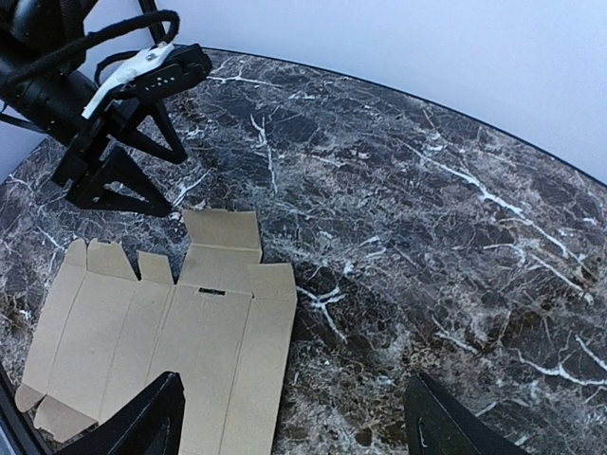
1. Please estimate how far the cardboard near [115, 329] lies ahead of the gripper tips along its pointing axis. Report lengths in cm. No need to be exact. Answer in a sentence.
Measured along the approach axis, the fingertips are short of the cardboard near [115, 329] by 17 cm.
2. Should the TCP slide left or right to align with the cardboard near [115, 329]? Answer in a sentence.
From the hand's current position, the cardboard near [115, 329] is to the left.
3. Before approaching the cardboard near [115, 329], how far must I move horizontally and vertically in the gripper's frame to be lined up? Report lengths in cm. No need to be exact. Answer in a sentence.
Aligning the claw with the cardboard near [115, 329] in gripper coordinates takes 20 cm to the left and 15 cm down.
